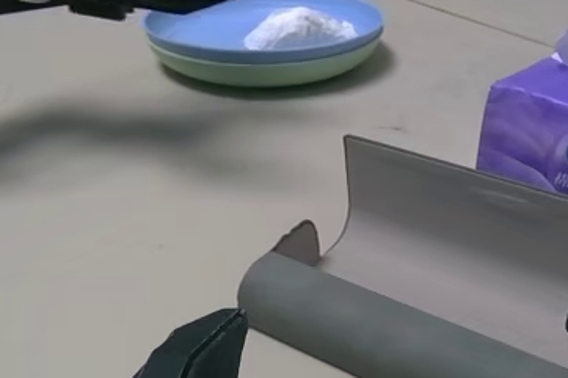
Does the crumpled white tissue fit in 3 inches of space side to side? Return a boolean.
true

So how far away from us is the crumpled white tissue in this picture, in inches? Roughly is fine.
17

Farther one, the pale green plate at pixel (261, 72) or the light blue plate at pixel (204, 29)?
light blue plate

